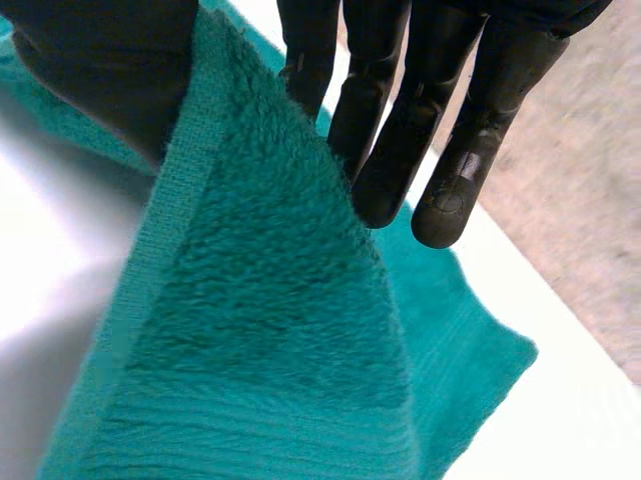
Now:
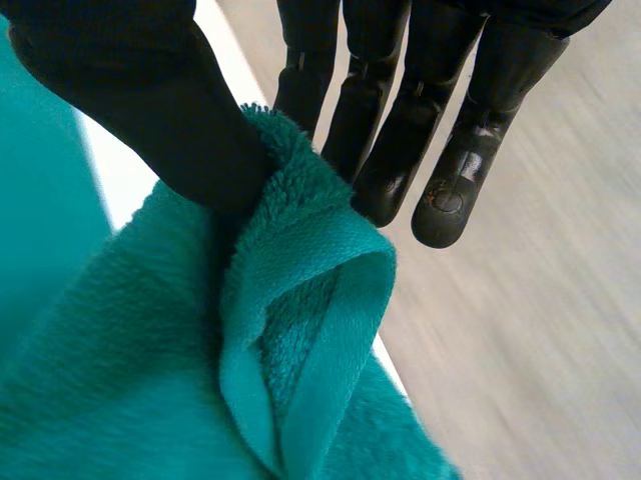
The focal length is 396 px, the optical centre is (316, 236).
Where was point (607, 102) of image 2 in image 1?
out of view
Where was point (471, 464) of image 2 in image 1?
[581, 283]
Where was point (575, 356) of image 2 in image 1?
out of view
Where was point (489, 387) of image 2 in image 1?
[588, 209]
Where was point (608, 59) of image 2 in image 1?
out of view
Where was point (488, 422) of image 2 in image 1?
[592, 241]
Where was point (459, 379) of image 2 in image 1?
[556, 210]
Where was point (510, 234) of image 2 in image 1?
[589, 48]
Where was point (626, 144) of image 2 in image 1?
out of view
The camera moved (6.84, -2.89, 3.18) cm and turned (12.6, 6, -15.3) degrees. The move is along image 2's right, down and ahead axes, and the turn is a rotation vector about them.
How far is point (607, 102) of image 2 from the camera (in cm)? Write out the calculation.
Match in image 1: out of view, so can't triangulate
Estimated depth ≈ 51.8 cm
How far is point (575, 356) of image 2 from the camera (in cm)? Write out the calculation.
Match in image 1: out of view, so can't triangulate
Estimated depth ≈ 50.5 cm
